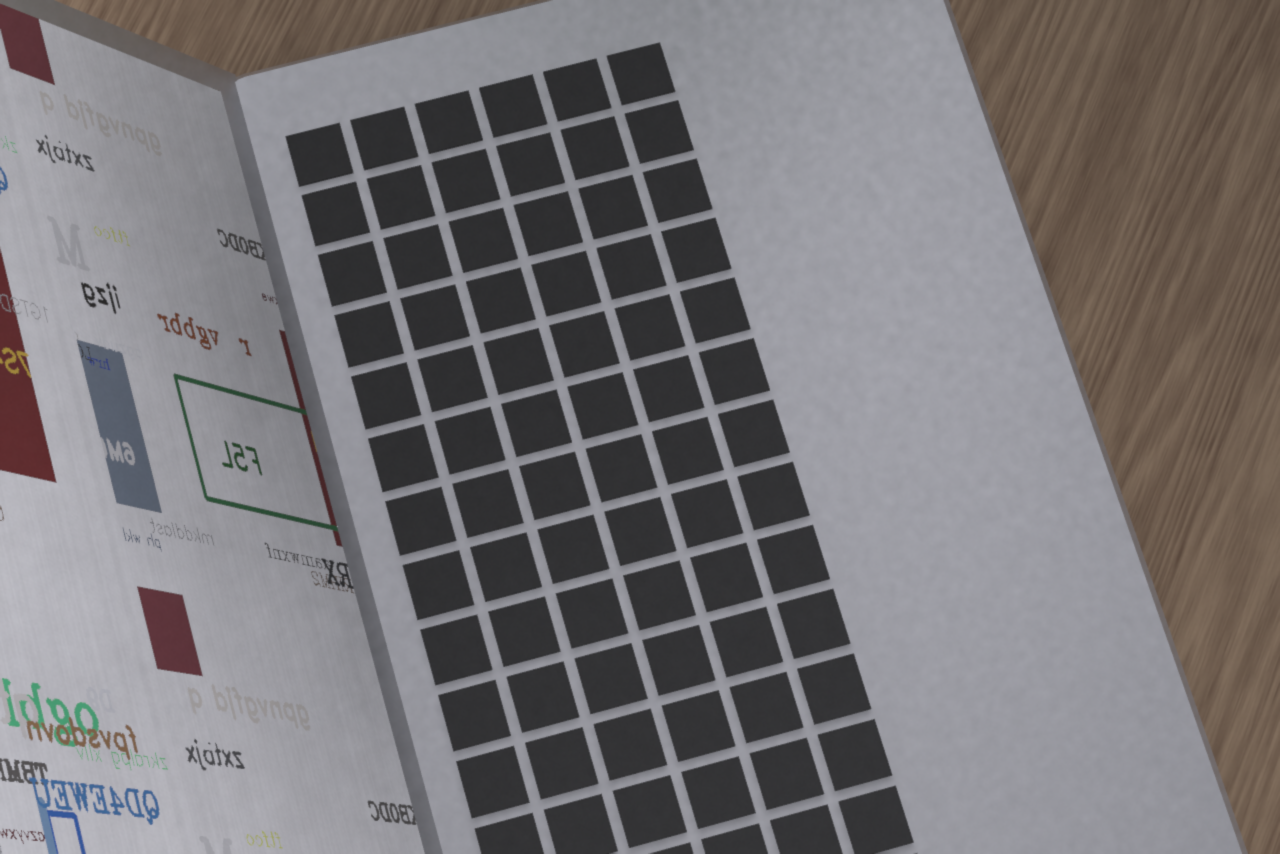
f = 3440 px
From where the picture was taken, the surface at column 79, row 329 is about 34 inches away.
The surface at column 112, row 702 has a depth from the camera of 32 inches.
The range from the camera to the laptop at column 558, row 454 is 37 inches.
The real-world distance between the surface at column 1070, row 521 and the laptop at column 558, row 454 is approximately 6 inches.
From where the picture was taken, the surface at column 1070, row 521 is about 37 inches away.
